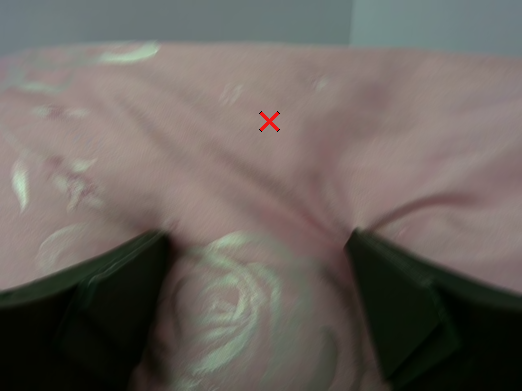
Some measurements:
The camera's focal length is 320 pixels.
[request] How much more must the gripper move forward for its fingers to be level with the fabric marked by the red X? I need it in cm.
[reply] 4.9 centimeters
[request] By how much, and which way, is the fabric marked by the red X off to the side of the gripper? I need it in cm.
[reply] 0.8 centimeters to the right
